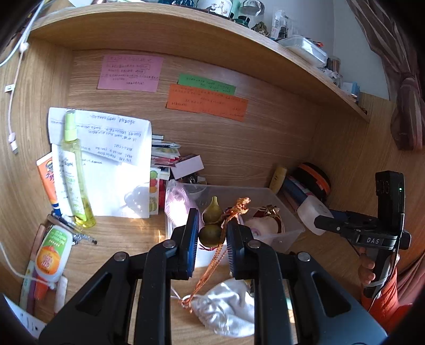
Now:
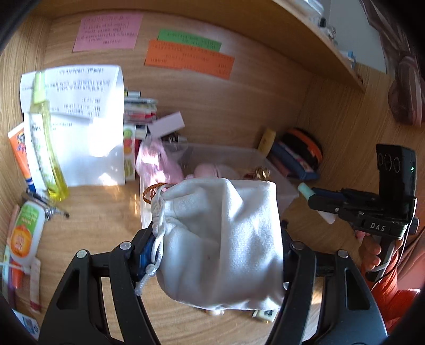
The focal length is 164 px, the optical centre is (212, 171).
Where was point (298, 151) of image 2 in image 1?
[307, 185]
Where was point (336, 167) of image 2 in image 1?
[343, 198]
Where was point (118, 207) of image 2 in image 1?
[143, 239]
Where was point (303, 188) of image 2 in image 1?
moved
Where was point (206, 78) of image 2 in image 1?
[222, 121]
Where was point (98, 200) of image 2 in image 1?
[124, 231]
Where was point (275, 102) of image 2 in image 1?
[286, 139]
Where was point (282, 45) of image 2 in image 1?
[291, 86]
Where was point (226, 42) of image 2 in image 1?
[240, 85]
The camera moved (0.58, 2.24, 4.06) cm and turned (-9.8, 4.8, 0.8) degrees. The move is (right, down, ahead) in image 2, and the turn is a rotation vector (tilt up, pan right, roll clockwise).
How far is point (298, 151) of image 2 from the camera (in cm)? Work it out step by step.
In image 1: (307, 185)
Lens distortion: too large to triangulate
Depth ≈ 46.5 cm
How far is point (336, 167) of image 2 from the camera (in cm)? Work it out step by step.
In image 1: (343, 198)
Lens distortion: too large to triangulate
Depth ≈ 40.6 cm
